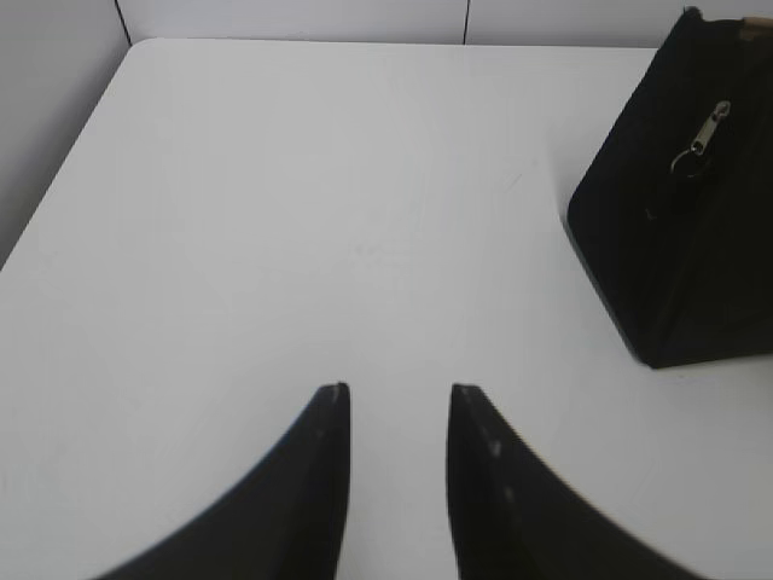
Camera-to-bag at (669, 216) range? Use a full sentence.
Answer: Seen from the camera, the bag lies at a depth of 13.9 inches.
is the gripper right of the bag
Answer: No.
